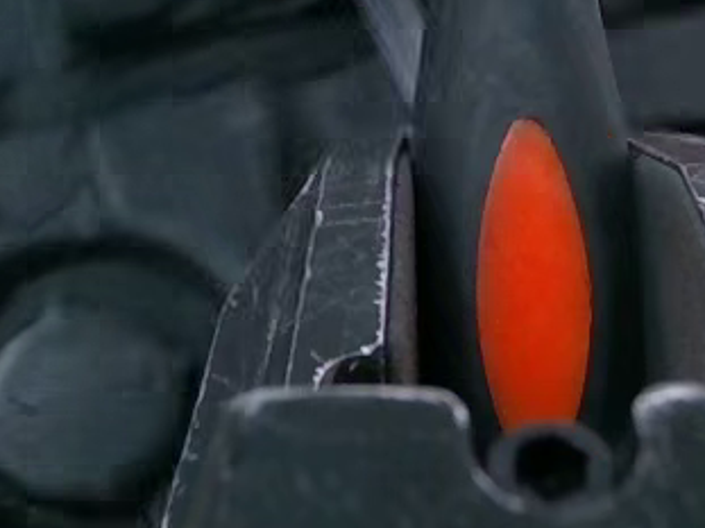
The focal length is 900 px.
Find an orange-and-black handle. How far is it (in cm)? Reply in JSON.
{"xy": [520, 150], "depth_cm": 8.8}
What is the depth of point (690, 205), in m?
0.08
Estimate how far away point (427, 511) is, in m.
0.06
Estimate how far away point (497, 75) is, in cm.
9.1
